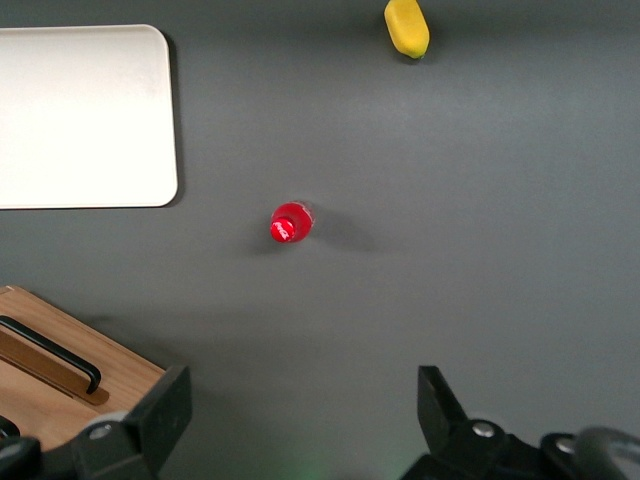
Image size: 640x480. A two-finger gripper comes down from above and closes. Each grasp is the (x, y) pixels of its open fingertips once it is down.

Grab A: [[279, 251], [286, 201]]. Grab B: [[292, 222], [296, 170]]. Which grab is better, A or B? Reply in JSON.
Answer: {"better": "A", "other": "finger_hits_object"}

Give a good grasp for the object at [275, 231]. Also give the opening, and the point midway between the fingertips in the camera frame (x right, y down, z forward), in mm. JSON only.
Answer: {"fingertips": [[279, 254], [297, 200]], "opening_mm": 72, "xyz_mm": [-46, -17, 486]}

